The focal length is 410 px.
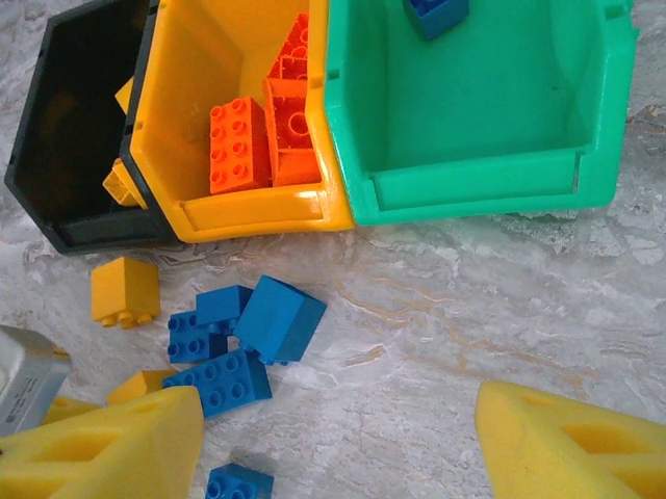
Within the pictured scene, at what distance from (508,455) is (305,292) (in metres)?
0.185

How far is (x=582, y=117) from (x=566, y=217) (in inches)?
2.06

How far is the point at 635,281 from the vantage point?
0.190 m

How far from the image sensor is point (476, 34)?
0.253m

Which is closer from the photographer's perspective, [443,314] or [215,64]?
[443,314]

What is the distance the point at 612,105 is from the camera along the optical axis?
0.509 feet

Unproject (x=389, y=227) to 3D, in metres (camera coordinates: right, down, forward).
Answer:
(0.033, -0.014, 0.246)

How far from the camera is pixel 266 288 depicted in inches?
9.07

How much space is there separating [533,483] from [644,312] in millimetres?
160

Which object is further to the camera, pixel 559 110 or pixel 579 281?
pixel 559 110

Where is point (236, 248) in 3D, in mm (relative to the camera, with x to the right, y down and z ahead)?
(-68, -1, 285)

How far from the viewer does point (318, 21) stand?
20.5cm

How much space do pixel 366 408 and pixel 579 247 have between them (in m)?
0.139

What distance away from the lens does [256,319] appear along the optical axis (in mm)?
228

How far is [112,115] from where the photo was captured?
0.352 meters

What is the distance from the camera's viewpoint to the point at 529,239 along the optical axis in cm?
21.3

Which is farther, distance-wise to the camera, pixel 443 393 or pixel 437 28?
pixel 437 28

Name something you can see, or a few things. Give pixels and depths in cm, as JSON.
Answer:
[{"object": "green bin", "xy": [489, 114], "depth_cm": 23.7}, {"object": "blue bricks", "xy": [276, 317], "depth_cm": 22.3}]
